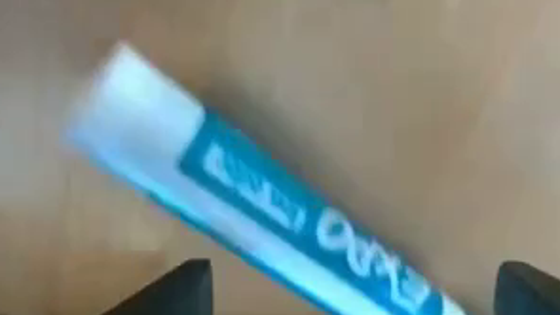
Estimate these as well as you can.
The white-and-blue marker at (272, 236) appears at a camera distance of 4.3 in.
Pixel (530, 129) appears at a camera distance of 4.4 in.
Pixel (262, 16) appears at a camera distance of 4.0 in.
Pixel (346, 281) appears at a camera distance of 4.5 in.
